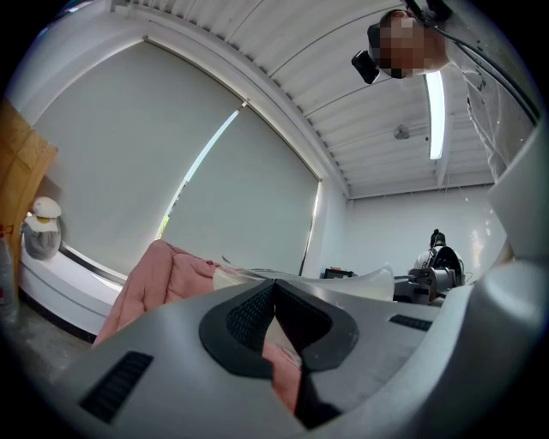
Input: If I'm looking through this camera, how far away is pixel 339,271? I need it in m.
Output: 1.53
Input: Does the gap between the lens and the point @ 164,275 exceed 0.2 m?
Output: yes
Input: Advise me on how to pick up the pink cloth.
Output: Pinch a raised fold of the fabric and lift it slowly so it doesn't snag.
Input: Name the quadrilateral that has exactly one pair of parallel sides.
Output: A trapezoid (trapezium in British English)
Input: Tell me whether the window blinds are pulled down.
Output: Yes, they're down.
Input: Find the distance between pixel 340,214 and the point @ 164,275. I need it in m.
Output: 2.68
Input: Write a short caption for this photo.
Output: A fisheye view past a gripper shows a room with closed window blinds, pink fabric and a person wearing a headset.
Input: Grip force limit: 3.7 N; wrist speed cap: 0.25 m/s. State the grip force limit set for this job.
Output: 3.7 N
